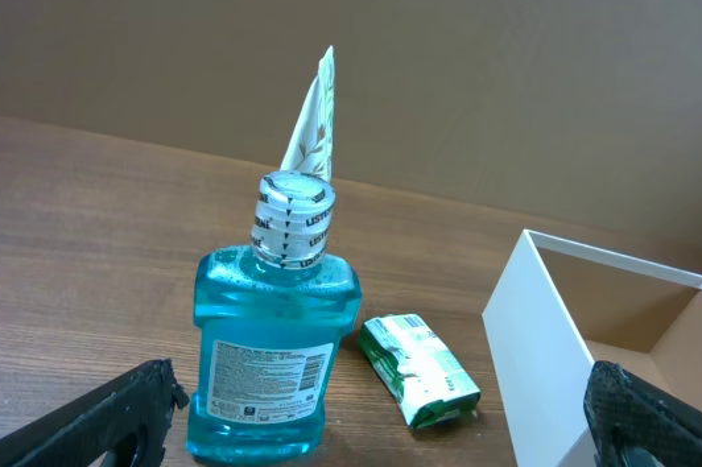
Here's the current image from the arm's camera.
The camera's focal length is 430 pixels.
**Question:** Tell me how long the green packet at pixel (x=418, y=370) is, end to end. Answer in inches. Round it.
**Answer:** 3 inches.

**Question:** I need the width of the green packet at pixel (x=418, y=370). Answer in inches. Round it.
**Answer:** 2 inches.

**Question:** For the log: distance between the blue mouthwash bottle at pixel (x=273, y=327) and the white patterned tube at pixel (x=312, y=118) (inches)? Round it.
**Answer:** 5 inches.

